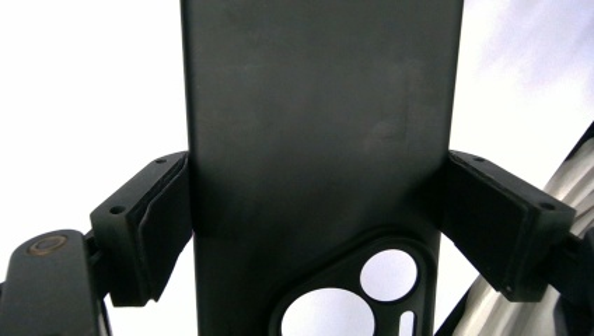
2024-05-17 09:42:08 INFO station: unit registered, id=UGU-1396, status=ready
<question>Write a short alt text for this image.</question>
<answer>A flat black object with round cutouts sits between two black gripper fingers above a bright white surface.</answer>
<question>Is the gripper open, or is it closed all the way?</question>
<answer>Open, with fingers wide apart</answer>
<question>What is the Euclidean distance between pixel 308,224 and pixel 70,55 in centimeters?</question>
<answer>18.5</answer>
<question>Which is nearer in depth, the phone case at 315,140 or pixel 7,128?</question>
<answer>phone case at 315,140</answer>
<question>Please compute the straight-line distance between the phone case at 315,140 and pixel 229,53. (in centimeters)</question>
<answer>3.1</answer>
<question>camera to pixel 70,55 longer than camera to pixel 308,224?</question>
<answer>yes</answer>
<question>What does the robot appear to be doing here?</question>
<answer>It seems to be handling a flat black item with cutouts at one end.</answer>
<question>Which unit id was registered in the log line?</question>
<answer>UGU-1396</answer>
